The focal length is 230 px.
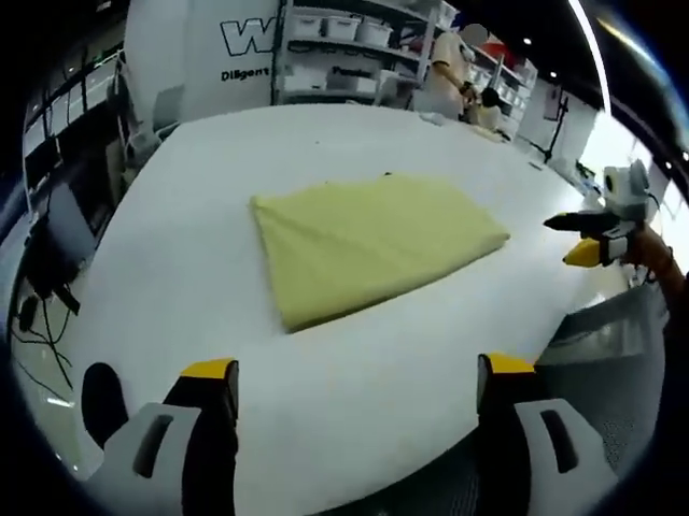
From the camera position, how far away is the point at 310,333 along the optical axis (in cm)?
19.4

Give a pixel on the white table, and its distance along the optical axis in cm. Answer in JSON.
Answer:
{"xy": [194, 258], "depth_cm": 23.0}

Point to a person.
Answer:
[447, 59]

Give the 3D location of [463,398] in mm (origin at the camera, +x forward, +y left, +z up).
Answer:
(161, -104, -129)

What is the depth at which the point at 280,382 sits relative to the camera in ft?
0.525

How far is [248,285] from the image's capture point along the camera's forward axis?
218 millimetres

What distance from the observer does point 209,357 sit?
161mm

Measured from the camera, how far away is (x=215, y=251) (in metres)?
0.243

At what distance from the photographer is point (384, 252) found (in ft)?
0.886

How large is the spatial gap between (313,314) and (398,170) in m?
0.362

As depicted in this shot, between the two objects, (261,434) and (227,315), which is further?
(227,315)

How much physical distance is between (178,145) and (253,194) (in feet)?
1.550

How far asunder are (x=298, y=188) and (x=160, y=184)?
31.5 cm

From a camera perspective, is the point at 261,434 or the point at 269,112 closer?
the point at 261,434

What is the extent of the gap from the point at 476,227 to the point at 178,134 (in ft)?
3.154

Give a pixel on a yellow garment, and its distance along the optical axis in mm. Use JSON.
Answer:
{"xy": [371, 242], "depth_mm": 278}

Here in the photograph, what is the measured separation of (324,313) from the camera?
205 mm

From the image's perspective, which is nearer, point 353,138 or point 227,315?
point 227,315

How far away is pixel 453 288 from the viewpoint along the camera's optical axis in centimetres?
24.8

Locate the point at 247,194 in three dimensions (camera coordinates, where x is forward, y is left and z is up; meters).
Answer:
(0.326, 0.162, 0.101)
